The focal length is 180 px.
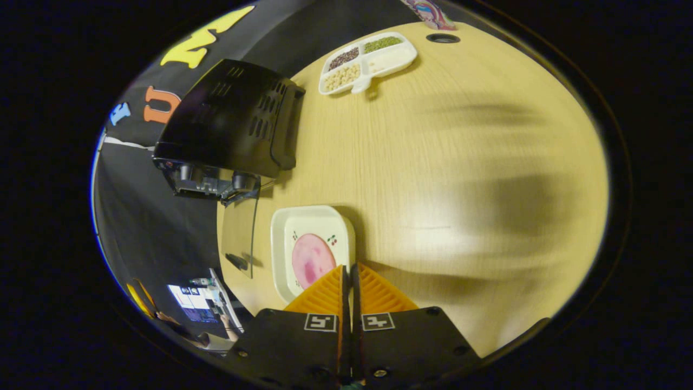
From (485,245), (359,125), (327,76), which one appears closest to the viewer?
(485,245)

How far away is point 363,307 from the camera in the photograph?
80mm

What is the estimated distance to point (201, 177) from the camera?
0.155 m

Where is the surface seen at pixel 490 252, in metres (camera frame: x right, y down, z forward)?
(0.102, 0.044, 0.087)

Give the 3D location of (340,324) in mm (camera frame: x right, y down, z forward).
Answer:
(-3, 70, 64)

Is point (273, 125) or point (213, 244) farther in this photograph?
point (213, 244)

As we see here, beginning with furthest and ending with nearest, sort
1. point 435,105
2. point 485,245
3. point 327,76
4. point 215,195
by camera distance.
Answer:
point 215,195, point 327,76, point 435,105, point 485,245

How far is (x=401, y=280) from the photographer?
128 millimetres

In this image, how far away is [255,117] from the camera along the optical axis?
0.650 ft

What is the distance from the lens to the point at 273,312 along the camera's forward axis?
6.2 centimetres

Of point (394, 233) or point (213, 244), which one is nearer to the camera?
point (394, 233)

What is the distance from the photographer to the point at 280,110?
23.2cm

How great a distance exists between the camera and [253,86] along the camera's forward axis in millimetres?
190

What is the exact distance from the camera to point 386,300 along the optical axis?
0.086 meters

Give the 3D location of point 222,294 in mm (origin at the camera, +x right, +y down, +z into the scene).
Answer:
(-789, 695, 717)

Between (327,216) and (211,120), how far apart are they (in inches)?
7.97

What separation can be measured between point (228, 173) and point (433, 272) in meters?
0.252

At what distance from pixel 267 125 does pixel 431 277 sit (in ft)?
0.930

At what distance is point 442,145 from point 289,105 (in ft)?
0.845

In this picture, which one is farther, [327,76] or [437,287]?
[327,76]

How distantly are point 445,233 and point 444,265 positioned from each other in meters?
0.029

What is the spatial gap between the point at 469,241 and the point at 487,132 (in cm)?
9.6

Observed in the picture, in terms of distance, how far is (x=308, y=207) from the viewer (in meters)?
0.177
